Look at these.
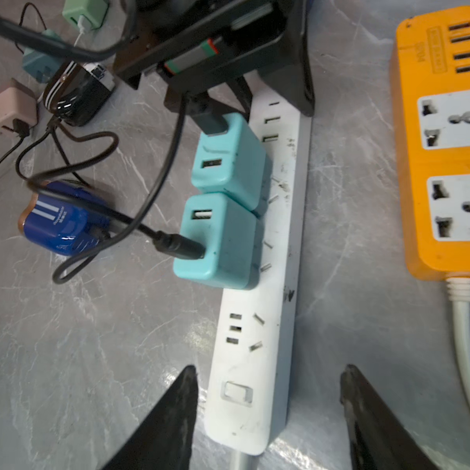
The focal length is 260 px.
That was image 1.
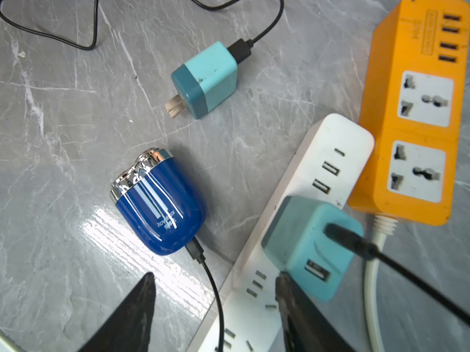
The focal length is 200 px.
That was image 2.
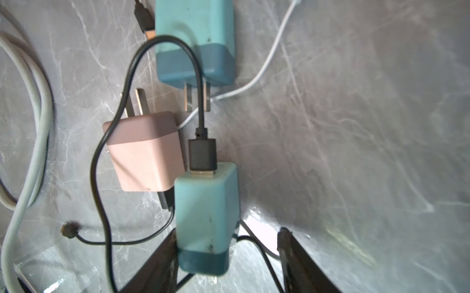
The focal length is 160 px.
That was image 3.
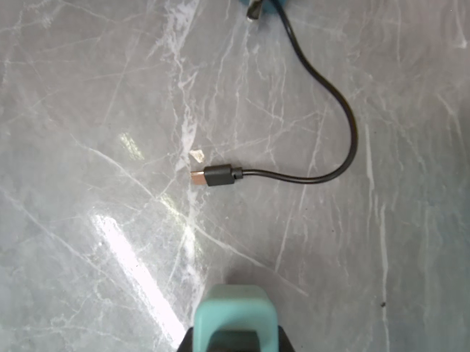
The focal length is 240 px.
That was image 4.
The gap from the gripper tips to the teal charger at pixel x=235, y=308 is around 0.026 m.
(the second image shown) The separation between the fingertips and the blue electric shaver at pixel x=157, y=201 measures 0.068 m.
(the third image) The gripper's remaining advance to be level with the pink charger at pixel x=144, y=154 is 0.022 m.
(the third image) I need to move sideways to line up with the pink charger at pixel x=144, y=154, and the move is 0.051 m left.
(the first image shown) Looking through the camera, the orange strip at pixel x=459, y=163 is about 0.141 m away.
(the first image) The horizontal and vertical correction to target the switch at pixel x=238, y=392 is 0.018 m left and 0.047 m down.
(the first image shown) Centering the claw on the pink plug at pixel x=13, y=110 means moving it 0.290 m left and 0.067 m up.
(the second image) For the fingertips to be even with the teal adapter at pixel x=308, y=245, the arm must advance 0.010 m.
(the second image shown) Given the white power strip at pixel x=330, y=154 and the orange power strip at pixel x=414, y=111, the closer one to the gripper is the white power strip.
